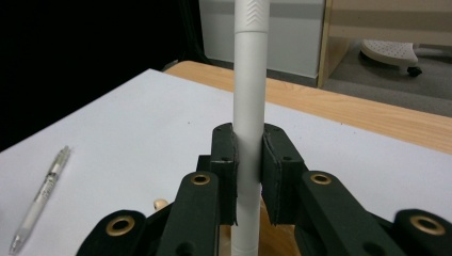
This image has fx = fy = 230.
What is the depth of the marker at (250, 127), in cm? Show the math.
True size ≈ 1.2 cm
Edges: (232, 127), (262, 128)
Size in the image = sqrt((262 - 232)^2 + (128 - 127)^2) = 30 px
Depth = focal length * true size / size in the image = 230 * 1.2 / 30 = 9.2 cm
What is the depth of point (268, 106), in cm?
34.5
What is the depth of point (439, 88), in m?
1.28
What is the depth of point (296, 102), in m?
0.37
